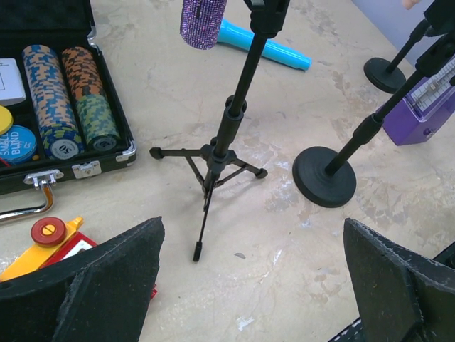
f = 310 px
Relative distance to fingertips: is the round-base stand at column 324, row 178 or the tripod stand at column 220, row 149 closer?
The tripod stand.
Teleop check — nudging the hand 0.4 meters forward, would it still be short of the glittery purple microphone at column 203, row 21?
No.
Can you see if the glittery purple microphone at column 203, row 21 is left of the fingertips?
Yes.
